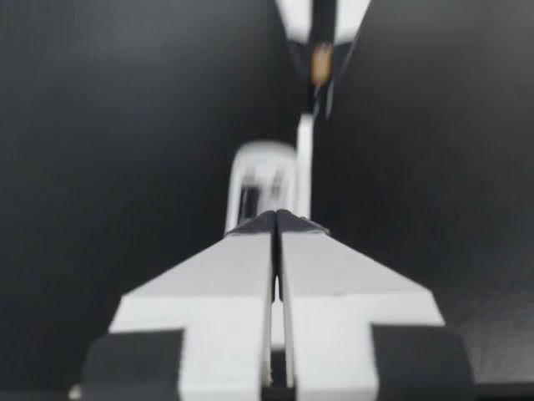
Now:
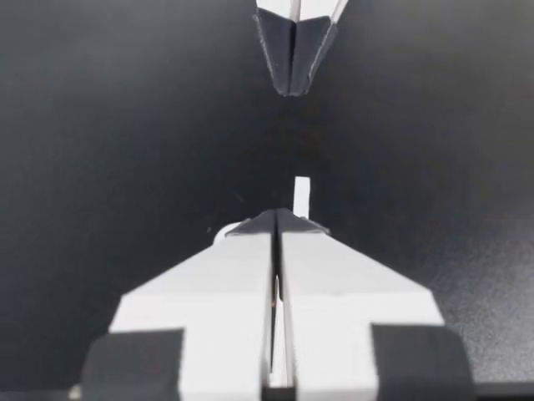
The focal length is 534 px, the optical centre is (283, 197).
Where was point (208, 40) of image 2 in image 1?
[226, 14]
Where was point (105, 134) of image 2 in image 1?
[142, 84]
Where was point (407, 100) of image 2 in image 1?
[391, 57]
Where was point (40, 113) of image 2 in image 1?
[89, 69]
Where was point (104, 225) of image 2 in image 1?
[142, 150]
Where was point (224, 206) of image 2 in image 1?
[241, 136]
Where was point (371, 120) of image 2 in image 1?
[362, 72]
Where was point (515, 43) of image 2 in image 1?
[481, 13]
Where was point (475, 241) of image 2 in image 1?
[450, 160]
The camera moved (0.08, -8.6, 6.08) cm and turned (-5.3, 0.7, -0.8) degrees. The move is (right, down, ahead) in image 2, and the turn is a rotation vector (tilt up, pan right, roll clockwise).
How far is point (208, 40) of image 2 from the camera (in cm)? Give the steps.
Same point in image 1: (226, 14)
Lens distortion: small
Without the rotation = (226, 14) rotated by (5.3, -0.7, 0.8) degrees = (220, -44)
Shift in y = -44 - 40 = -84 px
Pixels from centre = -44 - 197 = -241 px
Depth = (focal length * move down - pixels from centre * move ahead) / shift = (534 * (-8.6) - (-241) * 6.08) / (-84) = (-4592.4 - (-1465.28)) / (-84) = -3127.12 / (-84) = 37.2 cm
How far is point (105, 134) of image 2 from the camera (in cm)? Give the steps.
Same point in image 1: (142, 84)
Lens distortion: small
Without the rotation = (142, 84) rotated by (5.3, -0.7, 0.8) degrees = (133, 29)
Shift in y = 29 - 134 = -105 px
Pixels from centre = 29 - 197 = -168 px
Depth = (focal length * move down - pixels from centre * move ahead) / shift = (534 * (-8.6) - (-168) * 6.08) / (-105) = (-4592.4 - (-1021.44)) / (-105) = -3570.96 / (-105) = 34.0 cm
